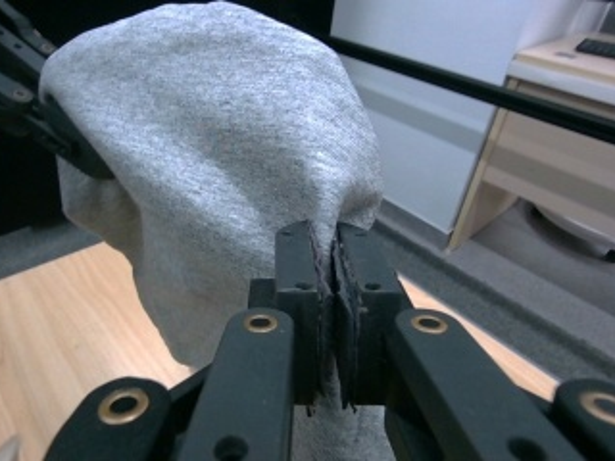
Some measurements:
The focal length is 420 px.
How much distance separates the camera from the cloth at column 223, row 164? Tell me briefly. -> 5.0 inches or so.
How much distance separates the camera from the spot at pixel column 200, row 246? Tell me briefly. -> Close to 5.2 inches.
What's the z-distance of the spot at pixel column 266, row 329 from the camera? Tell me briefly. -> Depth: 2.7 inches.
